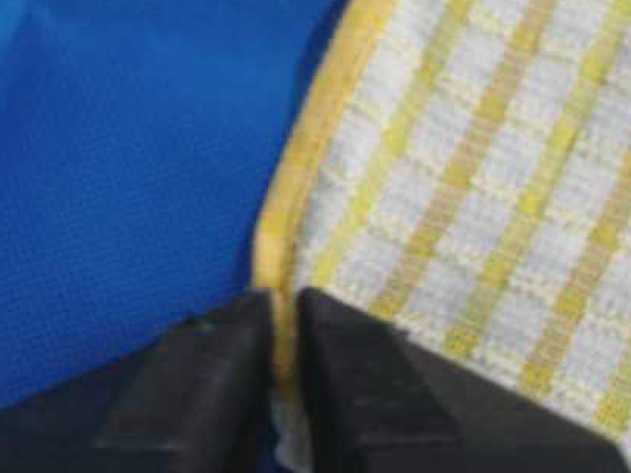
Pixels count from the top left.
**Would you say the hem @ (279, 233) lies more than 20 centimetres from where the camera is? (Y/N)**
N.

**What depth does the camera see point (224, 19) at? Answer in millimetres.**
168 millimetres.

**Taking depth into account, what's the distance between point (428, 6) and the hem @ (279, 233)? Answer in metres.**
0.052 metres.

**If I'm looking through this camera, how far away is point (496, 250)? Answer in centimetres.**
17.0 centimetres.

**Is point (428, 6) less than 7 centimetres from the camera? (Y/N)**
N.

